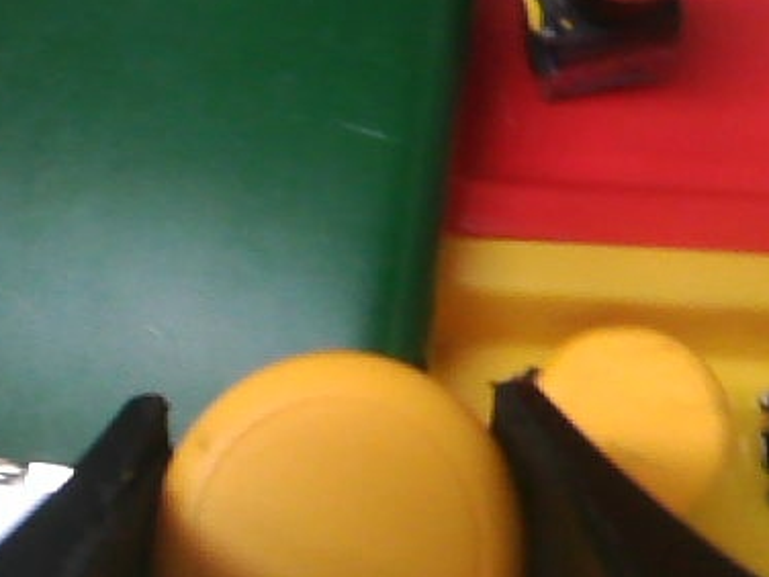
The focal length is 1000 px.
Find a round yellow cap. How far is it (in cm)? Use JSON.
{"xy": [340, 533], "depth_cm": 9.7}
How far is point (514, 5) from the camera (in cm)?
30.2
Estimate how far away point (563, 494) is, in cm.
8.7
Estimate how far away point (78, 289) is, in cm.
21.9
